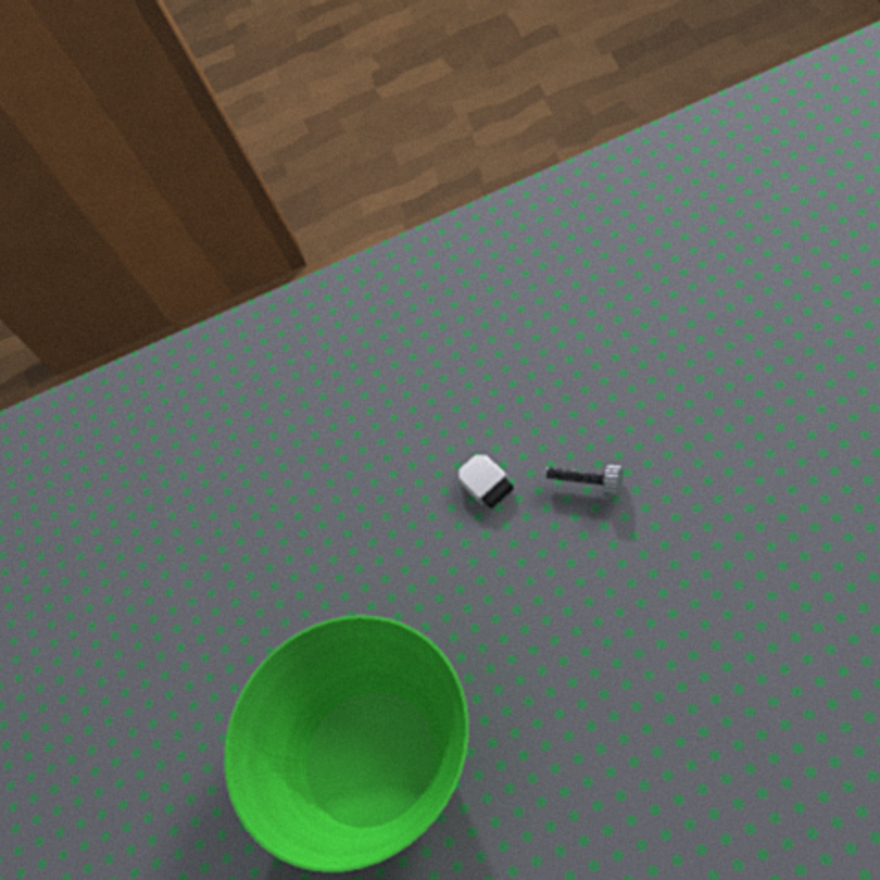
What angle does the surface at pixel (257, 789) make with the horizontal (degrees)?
58

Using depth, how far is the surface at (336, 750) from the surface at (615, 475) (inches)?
9.1

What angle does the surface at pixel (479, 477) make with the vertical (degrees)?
90

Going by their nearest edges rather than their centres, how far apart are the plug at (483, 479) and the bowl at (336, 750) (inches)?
4.2

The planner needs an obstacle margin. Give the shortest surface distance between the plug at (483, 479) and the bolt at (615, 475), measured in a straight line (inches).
0.9

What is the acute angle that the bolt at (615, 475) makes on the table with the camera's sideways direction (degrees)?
16

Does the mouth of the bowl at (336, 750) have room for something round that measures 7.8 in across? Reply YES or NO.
NO

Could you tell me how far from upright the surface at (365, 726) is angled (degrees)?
90

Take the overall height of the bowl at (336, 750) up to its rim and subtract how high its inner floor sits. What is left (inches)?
1.8

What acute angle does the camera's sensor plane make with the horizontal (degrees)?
34

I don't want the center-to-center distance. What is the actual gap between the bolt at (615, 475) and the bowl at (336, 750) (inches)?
5.3

